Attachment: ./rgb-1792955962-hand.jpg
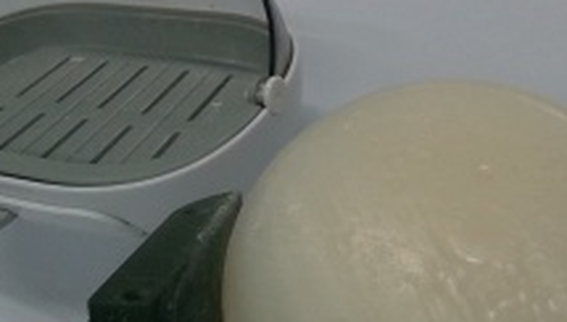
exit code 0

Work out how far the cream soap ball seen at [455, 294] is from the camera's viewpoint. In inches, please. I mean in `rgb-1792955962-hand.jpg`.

2.6 inches

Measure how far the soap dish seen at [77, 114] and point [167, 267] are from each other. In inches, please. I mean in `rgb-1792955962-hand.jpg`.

5.1 inches

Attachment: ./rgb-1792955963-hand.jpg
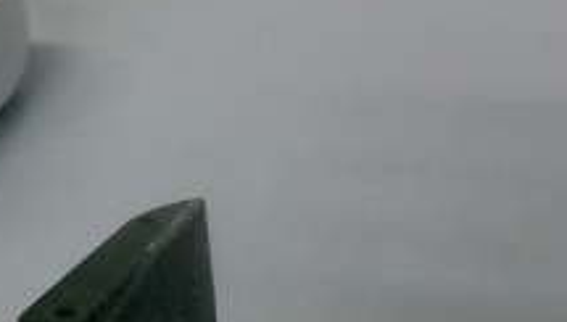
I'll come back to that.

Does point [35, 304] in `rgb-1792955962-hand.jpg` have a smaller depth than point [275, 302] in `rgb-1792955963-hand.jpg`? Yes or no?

no

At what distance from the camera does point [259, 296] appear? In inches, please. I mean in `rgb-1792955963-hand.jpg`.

5.8 inches

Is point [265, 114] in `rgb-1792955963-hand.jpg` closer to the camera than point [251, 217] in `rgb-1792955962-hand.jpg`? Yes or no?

no

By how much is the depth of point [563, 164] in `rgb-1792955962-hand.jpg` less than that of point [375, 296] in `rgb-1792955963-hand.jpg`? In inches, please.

2.5 inches

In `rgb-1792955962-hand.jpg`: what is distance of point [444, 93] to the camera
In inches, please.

3.2 inches

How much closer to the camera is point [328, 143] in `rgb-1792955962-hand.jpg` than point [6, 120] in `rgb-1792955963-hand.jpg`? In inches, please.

6.0 inches

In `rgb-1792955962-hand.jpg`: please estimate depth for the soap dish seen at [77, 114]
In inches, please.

7.6 inches

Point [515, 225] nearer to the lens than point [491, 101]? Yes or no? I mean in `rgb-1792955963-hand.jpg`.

yes

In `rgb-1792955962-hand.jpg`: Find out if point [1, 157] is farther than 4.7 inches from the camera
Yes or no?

yes

